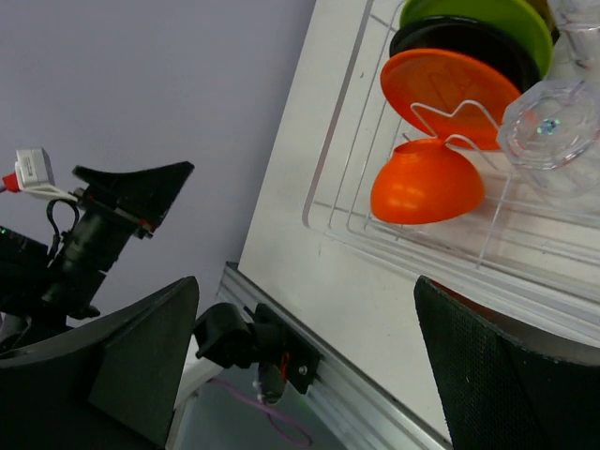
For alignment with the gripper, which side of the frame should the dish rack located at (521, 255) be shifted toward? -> left
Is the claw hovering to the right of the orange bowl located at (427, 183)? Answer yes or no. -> No.
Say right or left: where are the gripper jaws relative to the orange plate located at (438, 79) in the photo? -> left
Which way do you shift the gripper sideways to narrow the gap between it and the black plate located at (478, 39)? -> right
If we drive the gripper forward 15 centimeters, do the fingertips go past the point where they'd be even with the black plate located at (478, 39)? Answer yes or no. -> No.
